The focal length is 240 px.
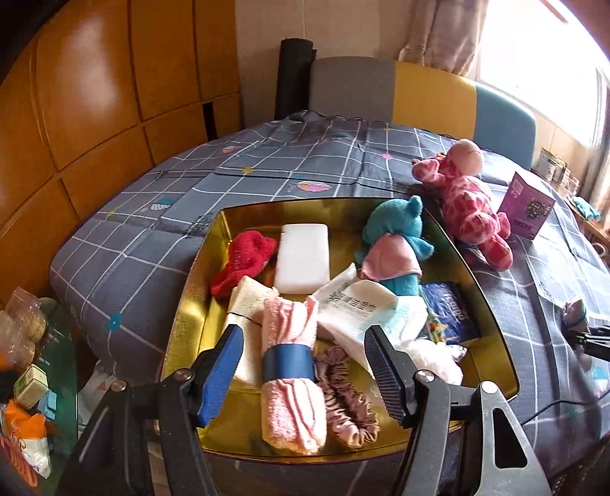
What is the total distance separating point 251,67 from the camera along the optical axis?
38.13 inches

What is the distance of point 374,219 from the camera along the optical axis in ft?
0.871

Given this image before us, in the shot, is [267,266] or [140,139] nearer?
[267,266]

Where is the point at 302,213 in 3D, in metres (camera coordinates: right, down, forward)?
(0.000, -0.069, 0.301)

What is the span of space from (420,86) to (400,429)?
1.093 meters

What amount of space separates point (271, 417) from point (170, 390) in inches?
3.32

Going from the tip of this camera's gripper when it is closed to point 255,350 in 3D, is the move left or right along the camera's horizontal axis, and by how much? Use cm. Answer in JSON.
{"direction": "left", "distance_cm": 3.7}

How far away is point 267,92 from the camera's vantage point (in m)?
1.075

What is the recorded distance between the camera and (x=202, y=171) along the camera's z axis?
511 mm

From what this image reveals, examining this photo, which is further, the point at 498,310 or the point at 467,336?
the point at 498,310

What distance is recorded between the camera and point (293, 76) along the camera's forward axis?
2.785ft

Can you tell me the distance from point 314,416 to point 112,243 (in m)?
0.440

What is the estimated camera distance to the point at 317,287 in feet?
0.755

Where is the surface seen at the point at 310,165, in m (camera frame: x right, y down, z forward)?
(0.018, -0.226, 0.491)

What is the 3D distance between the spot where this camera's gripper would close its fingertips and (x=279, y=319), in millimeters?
48

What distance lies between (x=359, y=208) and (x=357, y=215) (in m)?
0.011

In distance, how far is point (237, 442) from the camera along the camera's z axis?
14.1cm

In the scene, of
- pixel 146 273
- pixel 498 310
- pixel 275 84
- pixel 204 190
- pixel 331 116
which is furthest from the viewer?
pixel 275 84

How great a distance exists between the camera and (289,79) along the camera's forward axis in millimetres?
859

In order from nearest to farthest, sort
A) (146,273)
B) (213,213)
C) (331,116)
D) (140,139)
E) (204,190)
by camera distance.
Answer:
(146,273) < (213,213) < (204,190) < (140,139) < (331,116)

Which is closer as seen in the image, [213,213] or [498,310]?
[498,310]

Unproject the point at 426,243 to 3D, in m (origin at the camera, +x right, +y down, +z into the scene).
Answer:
(0.133, -0.024, 0.228)

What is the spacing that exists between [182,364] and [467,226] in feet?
1.077

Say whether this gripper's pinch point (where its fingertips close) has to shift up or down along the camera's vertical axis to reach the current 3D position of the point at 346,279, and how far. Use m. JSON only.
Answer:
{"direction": "up", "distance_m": 0.022}

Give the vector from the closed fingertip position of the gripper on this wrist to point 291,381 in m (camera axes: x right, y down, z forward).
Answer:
(-0.008, 0.042, 0.011)

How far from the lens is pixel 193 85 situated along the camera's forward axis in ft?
2.421

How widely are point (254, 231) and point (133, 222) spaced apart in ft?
1.025
